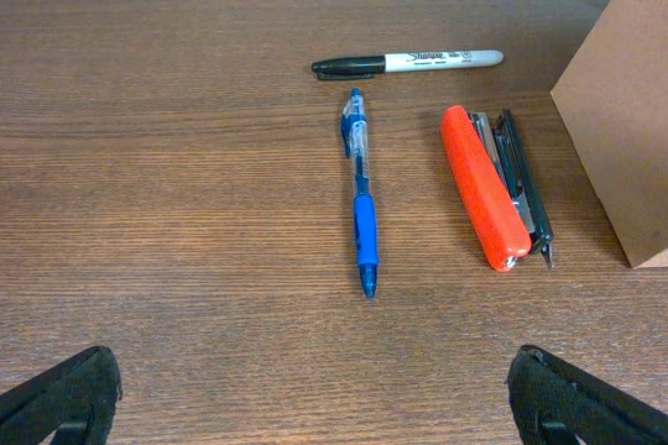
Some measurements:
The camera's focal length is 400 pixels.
(1) What does the arm have to do, in the gripper's frame, to bring its fingertips to the blue pen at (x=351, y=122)?
Solution: 2.1 centimetres right, 1.8 centimetres up, 18.4 centimetres forward
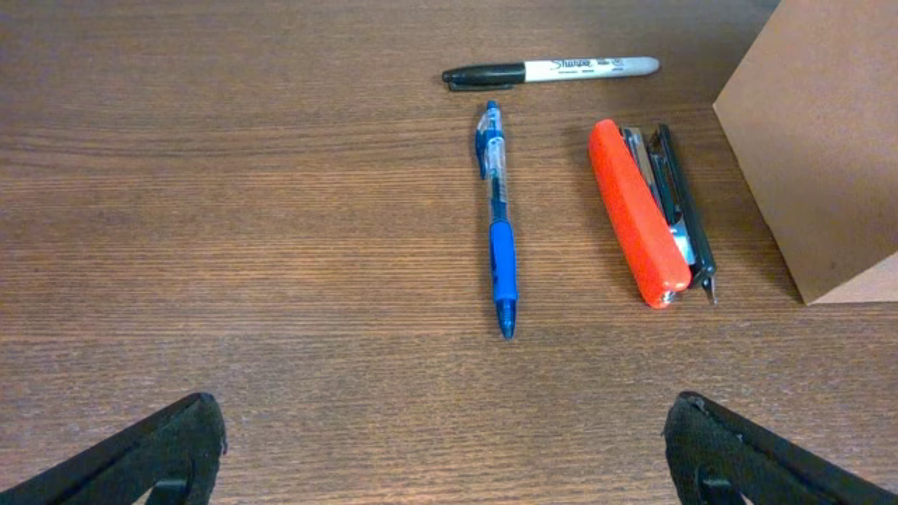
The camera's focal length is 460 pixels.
(2) What does the arm have to do, in the gripper's frame, to bring its fingertips to the blue pen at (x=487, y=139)?
Solution: 2.1 centimetres right, 1.8 centimetres up, 18.4 centimetres forward
